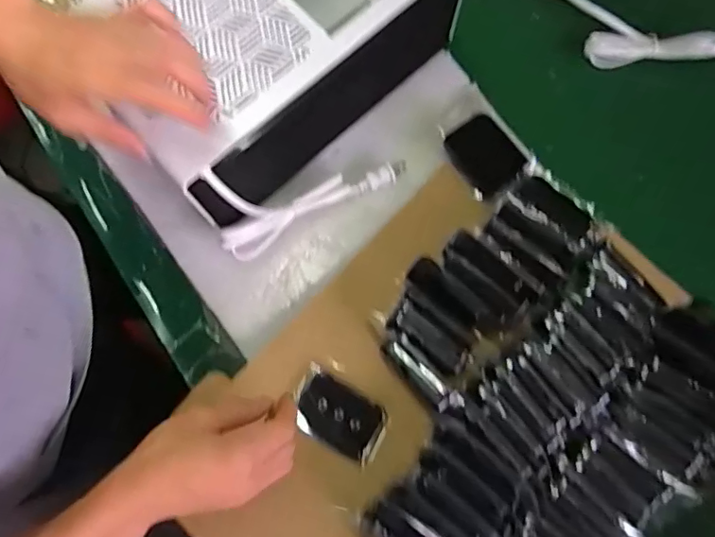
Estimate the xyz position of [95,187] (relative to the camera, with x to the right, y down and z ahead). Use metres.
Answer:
(-0.291, -0.090, 0.600)

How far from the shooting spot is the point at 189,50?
1.301 ft

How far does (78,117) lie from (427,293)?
0.323m

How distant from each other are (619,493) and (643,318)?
0.158 meters

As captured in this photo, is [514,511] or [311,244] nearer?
[514,511]

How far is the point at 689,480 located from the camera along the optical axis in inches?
18.77

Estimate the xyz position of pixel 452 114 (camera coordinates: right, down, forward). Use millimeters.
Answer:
(107, -173, 607)

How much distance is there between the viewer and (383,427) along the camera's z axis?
521 mm

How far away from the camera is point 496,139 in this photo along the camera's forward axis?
57.4cm

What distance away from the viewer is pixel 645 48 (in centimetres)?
63.9

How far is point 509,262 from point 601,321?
10.2cm

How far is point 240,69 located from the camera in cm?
47.3

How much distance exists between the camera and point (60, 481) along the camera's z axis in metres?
0.441

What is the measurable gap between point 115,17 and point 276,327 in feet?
1.027

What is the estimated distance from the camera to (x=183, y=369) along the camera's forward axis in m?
0.554

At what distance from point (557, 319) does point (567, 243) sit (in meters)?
0.074

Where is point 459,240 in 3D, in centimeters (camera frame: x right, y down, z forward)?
(9.9, -2.7, 52.3)

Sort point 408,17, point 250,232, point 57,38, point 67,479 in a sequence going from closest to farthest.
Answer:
1. point 57,38
2. point 67,479
3. point 250,232
4. point 408,17

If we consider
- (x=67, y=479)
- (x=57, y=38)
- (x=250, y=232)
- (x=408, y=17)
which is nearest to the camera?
(x=57, y=38)

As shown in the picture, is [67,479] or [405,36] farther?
[405,36]

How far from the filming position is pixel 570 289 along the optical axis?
0.512 m

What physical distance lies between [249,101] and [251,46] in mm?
54

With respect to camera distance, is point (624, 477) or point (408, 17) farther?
point (408, 17)
